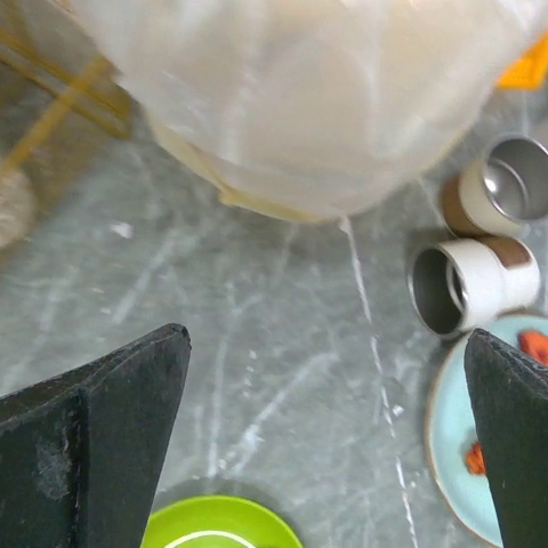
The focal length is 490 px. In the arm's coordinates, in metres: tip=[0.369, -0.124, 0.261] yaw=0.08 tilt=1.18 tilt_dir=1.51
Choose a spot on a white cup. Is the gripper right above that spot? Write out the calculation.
White cup: pixel (472, 276)
Where the gripper would land: (231, 381)
Offset right in the image ≈ 0.163 m
Offset up in the image ≈ 0.077 m
Image right, in the arm's axes = (cos(yaw), sin(yaw)) = (cos(0.08), sin(0.08)) = (0.997, 0.080)
Image up, in the arm's axes = (-sin(yaw), cos(yaw)) = (-0.080, 0.997)
Move = offset right × image right + offset up × image up = 0.163 × (0.997, 0.080) + 0.077 × (-0.080, 0.997) = (0.156, 0.090) m
Goal = tip + move = (0.369, -0.124) + (0.156, 0.090) = (0.525, -0.034) m
Distance to move = √(0.156² + 0.090²) = 0.180 m
Lined up (within 0.02 m)? 0.180 ≥ 0.02, so no
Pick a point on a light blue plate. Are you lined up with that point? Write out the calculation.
Light blue plate: pixel (451, 433)
Where the gripper would land: (231, 381)
Offset right in the image ≈ 0.180 m
Offset up in the image ≈ -0.039 m
Image right, in the arm's axes = (cos(yaw), sin(yaw)) = (cos(0.08), sin(0.08)) = (0.997, 0.080)
Image up, in the arm's axes = (-sin(yaw), cos(yaw)) = (-0.080, 0.997)
Move = offset right × image right + offset up × image up = 0.180 × (0.997, 0.080) + (-0.039) × (-0.080, 0.997) = (0.183, -0.024) m
Goal = tip + move = (0.369, -0.124) + (0.183, -0.024) = (0.552, -0.148) m
Distance to move = √(0.183² + (-0.024)²) = 0.185 m
Lined up (within 0.02 m)? 0.185 ≥ 0.02, so no
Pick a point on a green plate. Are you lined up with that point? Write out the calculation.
Green plate: pixel (212, 520)
Where the gripper would land: (231, 381)
Offset right in the image ≈ -0.007 m
Offset up in the image ≈ -0.097 m
Image right, in the arm's axes = (cos(yaw), sin(yaw)) = (cos(0.08), sin(0.08)) = (0.997, 0.080)
Image up, in the arm's axes = (-sin(yaw), cos(yaw)) = (-0.080, 0.997)
Move = offset right × image right + offset up × image up = -0.007 × (0.997, 0.080) + (-0.097) × (-0.080, 0.997) = (0.001, -0.097) m
Goal = tip + move = (0.369, -0.124) + (0.001, -0.097) = (0.370, -0.221) m
Distance to move = √(0.001² + (-0.097)²) = 0.097 m
Lined up (within 0.02 m)? 0.097 ≥ 0.02, so no
